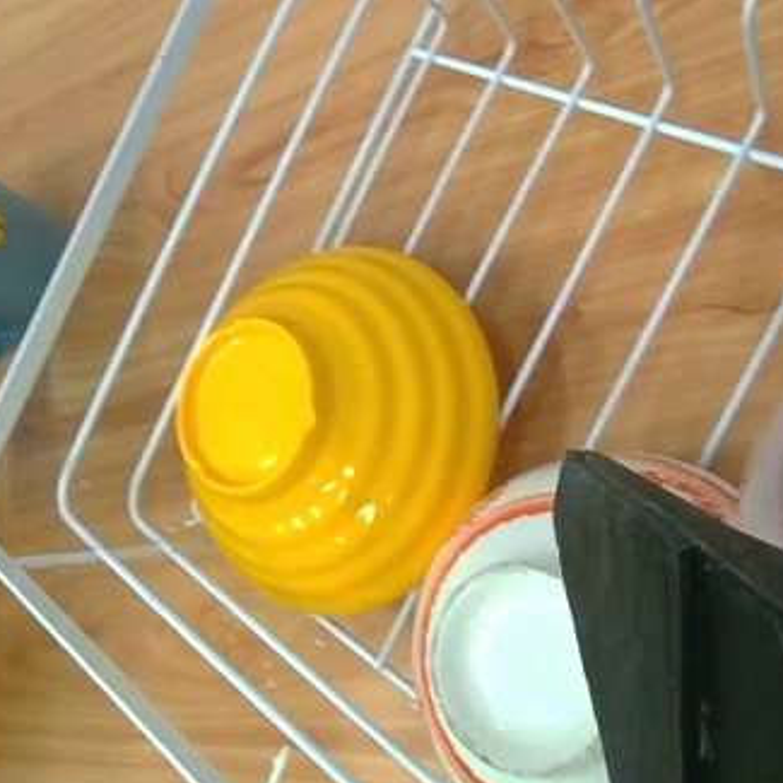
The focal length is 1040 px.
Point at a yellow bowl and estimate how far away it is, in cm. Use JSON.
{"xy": [336, 415], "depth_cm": 30.9}
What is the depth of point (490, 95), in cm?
38.3
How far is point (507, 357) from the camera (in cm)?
35.6
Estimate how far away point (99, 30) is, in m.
0.54
